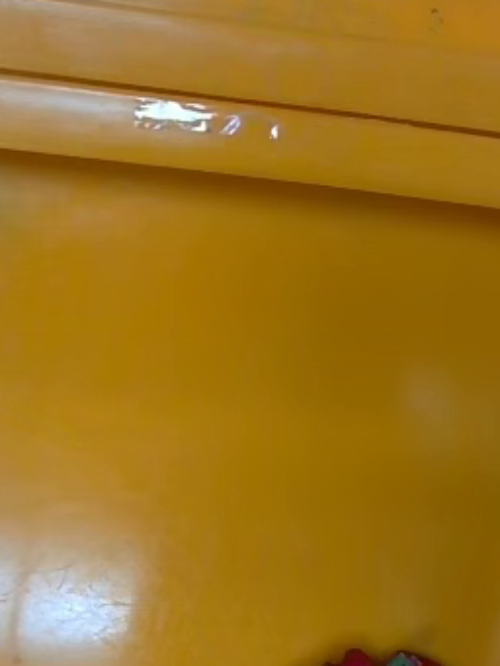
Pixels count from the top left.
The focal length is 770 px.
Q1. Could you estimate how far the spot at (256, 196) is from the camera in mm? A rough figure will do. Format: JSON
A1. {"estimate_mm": 237}

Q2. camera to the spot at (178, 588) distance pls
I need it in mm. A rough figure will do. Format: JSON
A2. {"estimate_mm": 278}

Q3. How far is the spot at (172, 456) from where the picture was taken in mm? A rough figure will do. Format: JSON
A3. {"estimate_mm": 262}

